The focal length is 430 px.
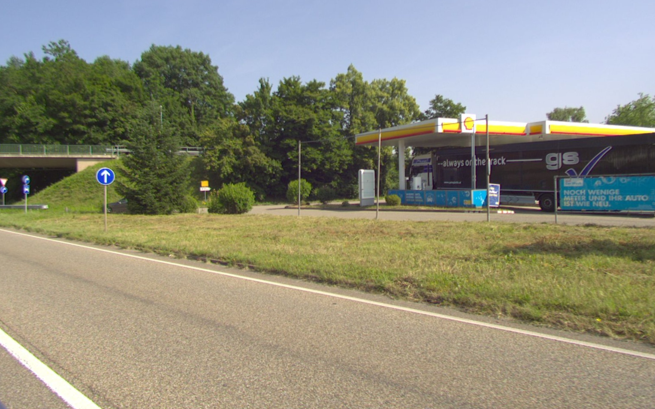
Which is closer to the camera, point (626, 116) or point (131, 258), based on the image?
point (131, 258)

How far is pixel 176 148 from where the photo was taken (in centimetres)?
2925

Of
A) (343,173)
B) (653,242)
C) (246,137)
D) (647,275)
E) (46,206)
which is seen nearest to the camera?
(647,275)

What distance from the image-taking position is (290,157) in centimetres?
4621

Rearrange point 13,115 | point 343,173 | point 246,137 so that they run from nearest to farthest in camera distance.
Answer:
point 246,137, point 343,173, point 13,115

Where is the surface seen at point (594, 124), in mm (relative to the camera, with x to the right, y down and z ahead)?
(19923, -5766, 31797)

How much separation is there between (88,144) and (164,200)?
40469mm

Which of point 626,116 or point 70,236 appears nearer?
point 70,236

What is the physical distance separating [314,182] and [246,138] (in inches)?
353

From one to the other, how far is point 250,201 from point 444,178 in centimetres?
1367

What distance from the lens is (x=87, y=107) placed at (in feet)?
184

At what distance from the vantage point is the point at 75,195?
142 feet

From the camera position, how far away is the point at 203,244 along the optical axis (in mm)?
11260

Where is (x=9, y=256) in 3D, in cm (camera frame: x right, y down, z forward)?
(-835, 133, 1127)

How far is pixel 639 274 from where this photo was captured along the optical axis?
253 inches

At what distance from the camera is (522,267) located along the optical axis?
6971mm

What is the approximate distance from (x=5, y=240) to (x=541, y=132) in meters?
30.5

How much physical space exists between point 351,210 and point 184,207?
11.4 meters

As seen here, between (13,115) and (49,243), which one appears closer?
(49,243)

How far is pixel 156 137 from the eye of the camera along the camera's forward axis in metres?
28.0

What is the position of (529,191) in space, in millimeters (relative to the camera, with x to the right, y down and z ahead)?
(11913, -743, 25261)

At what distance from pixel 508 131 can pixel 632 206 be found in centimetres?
1785

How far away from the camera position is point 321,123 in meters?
47.1
